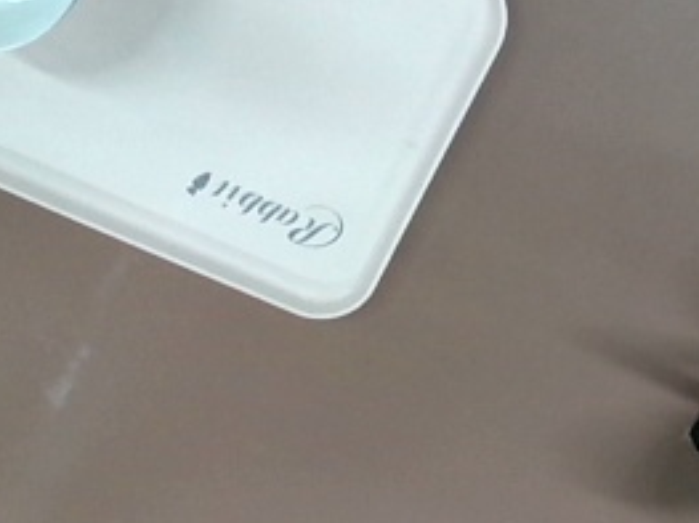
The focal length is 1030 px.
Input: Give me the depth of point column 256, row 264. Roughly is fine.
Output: That's 589 mm.
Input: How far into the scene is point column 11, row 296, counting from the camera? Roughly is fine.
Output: Depth: 611 mm.
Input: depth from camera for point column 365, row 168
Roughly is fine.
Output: It's about 561 mm away.
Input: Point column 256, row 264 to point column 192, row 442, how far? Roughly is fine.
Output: My estimate is 132 mm.
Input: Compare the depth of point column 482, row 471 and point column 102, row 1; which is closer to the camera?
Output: The closer one is point column 102, row 1.
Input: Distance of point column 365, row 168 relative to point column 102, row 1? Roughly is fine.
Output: 159 mm
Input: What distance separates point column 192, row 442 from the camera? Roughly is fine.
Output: It's 645 mm away.
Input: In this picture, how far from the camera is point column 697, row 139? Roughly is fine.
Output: Looks like 541 mm.
